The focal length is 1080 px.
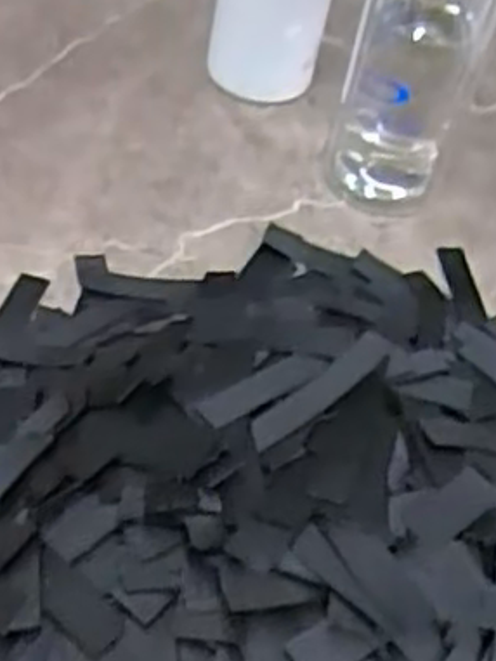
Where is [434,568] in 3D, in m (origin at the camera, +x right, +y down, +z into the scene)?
(0.061, 0.077, 0.372)

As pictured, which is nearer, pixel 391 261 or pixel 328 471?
pixel 328 471

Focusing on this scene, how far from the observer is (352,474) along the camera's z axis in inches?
15.50

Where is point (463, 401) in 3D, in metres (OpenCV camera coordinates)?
(0.088, 0.028, 0.457)

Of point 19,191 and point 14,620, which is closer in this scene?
point 14,620

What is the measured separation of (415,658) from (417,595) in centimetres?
1.9

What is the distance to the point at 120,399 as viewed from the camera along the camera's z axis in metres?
0.43

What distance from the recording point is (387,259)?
569 millimetres

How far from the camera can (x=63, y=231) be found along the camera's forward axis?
1.799ft

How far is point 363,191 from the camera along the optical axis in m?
0.61

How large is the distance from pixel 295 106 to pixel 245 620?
1.198ft

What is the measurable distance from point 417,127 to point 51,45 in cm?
22.8

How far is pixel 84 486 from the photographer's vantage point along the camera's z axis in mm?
403

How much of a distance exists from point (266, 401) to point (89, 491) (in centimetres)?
7.5

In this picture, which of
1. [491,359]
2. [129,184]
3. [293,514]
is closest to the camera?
[293,514]

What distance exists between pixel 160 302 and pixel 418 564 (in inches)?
7.85

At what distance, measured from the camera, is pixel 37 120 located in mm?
602

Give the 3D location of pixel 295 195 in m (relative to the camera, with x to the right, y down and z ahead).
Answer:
(0.026, -0.074, 0.596)

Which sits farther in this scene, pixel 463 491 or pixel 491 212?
pixel 491 212

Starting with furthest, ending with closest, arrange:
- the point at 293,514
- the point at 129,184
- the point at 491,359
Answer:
the point at 129,184 → the point at 491,359 → the point at 293,514

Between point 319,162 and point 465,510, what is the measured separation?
27.9 centimetres

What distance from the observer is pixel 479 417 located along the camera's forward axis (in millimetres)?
457

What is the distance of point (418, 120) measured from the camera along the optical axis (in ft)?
1.97
